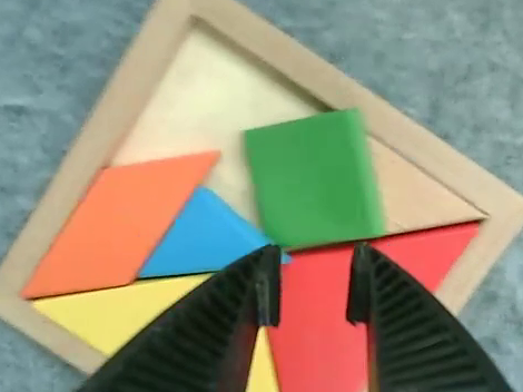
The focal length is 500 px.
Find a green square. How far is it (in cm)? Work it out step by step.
Pixel: (314, 179)
Endpoints: (301, 120), (326, 243)
Apparent span = sqrt((326 - 301)^2 + (243 - 120)^2) = 126 px
Actual span ≈ 3.6 cm
Distance = focal length * actual span / apparent span = 500 * 3.6 / 126 = 14.3 cm
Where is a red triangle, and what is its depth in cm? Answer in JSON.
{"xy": [318, 350], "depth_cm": 15.0}
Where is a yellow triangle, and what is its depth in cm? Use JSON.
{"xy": [106, 316], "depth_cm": 15.1}
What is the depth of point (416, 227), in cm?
14.6
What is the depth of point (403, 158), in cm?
14.5
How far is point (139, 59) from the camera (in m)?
0.145
